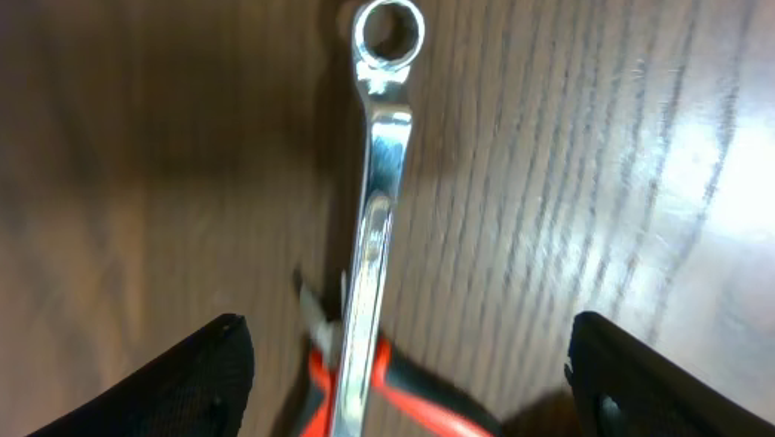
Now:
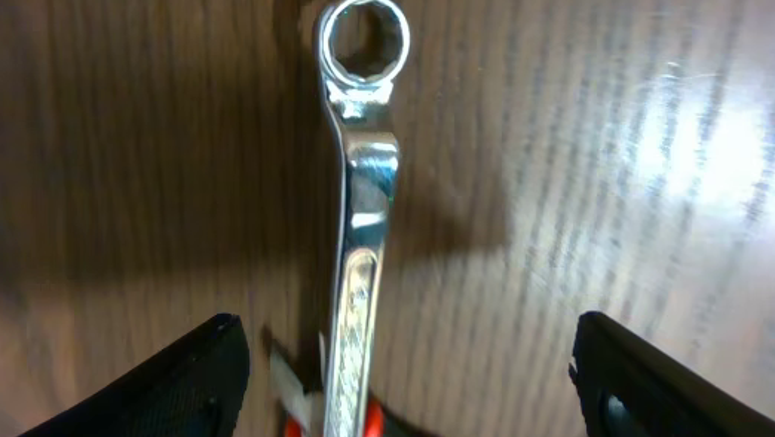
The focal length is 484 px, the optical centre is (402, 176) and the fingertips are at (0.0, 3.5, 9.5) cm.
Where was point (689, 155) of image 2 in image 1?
[654, 137]
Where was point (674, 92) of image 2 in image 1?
[642, 84]
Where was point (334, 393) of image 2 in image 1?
[350, 335]
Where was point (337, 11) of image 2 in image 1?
[368, 9]
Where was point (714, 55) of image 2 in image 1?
[675, 55]
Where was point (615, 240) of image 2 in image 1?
[591, 208]
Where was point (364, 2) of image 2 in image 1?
[390, 2]
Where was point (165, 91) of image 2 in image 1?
[230, 69]
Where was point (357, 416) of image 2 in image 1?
[366, 359]
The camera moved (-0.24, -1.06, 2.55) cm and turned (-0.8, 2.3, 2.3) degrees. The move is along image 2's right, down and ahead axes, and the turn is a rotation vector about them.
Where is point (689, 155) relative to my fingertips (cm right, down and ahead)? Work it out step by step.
Same point in image 1: (654, 137)
Lens distortion: small
With the camera's turn undone = (654, 137) rotated by (0.8, -2.3, -2.3) degrees = (628, 122)
Shift in x = 628 - 689 = -61 px
Pixels from centre = 628 - 402 = 226 px
Depth = (focal length * move right - pixels from centre * move ahead) / shift = (484 * (-0.24) - 226 * 2.55) / (-61) = (-116.16 - 576.3) / (-61) = -692.46 / (-61) = 11.4 cm
Right of the camera = (x - centre x) * depth / focal length = (689 - 402) * 11.4 / 484 = 6.8 cm
Down from the camera = (y - centre y) * depth / focal length = (155 - 176) * 11.4 / 484 = -0.5 cm
Offset = (right, down, depth) - fingertips = (6.8, -0.5, 11.4) - (0.0, 3.5, 9.5) = (6.8, -4.0, 1.9) cm
Would the fingertips close on that exact spot? no
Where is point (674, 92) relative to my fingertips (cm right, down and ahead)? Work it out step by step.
Same point in image 1: (642, 84)
Lens distortion: small
With the camera's turn undone = (642, 84) rotated by (0.8, -2.3, -2.3) degrees = (615, 70)
Shift in x = 615 - 674 = -59 px
Pixels from centre = 615 - 402 = 213 px
Depth = (focal length * move right - pixels from centre * move ahead) / shift = (484 * (-0.24) - 213 * 2.55) / (-59) = (-116.16 - 543.15) / (-59) = -659.31 / (-59) = 11.2 cm
Right of the camera = (x - centre x) * depth / focal length = (674 - 402) * 11.2 / 484 = 6.3 cm
Down from the camera = (y - centre y) * depth / focal length = (92 - 176) * 11.2 / 484 = -1.9 cm
Offset = (right, down, depth) - fingertips = (6.3, -1.9, 11.2) - (0.0, 3.5, 9.5) = (6.3, -5.4, 1.7) cm
Would the fingertips close on that exact spot? no
